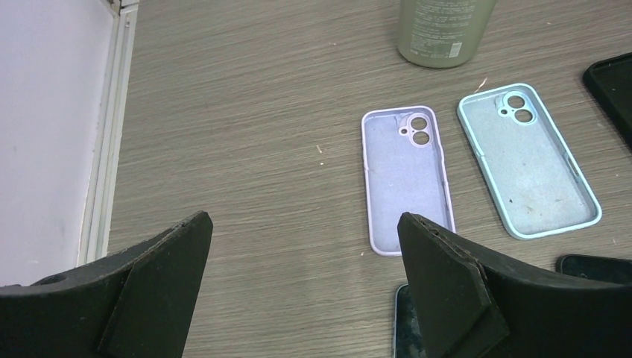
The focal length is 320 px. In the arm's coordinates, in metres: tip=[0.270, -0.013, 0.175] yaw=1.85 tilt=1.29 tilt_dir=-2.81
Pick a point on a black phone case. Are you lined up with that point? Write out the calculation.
Black phone case: pixel (609, 74)
Where the gripper would land if lowered vertically: (341, 270)
Error right in the image ≈ 0.276 m
Error up in the image ≈ 0.182 m
Image right, in the arm's axes = (cos(yaw), sin(yaw)) = (cos(1.85), sin(1.85)) = (-0.276, 0.961)
Image up, in the arm's axes = (-sin(yaw), cos(yaw)) = (-0.961, -0.276)
Move = error right · image right + error up · image up = 0.276 · (-0.276, 0.961) + 0.182 · (-0.961, -0.276) = (-0.251, 0.215) m
Target = tip + move = (0.270, -0.013) + (-0.251, 0.215) = (0.019, 0.202) m
Length of the move = √((-0.251)² + 0.215²) = 0.330 m
Lined up (within 0.02 m)? 0.330 ≥ 0.02, so no
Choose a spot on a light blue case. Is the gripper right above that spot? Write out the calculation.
Light blue case: pixel (547, 204)
Where the gripper would land if lowered vertically: (341, 270)
Error right in the image ≈ 0.186 m
Error up in the image ≈ 0.051 m
Image right, in the arm's axes = (cos(yaw), sin(yaw)) = (cos(1.85), sin(1.85)) = (-0.276, 0.961)
Image up, in the arm's axes = (-sin(yaw), cos(yaw)) = (-0.961, -0.276)
Move = error right · image right + error up · image up = 0.186 · (-0.276, 0.961) + 0.051 · (-0.961, -0.276) = (-0.100, 0.165) m
Target = tip + move = (0.270, -0.013) + (-0.100, 0.165) = (0.170, 0.152) m
Length of the move = √((-0.100)² + 0.165²) = 0.193 m
Lined up (within 0.02 m)? 0.193 ≥ 0.02, so no
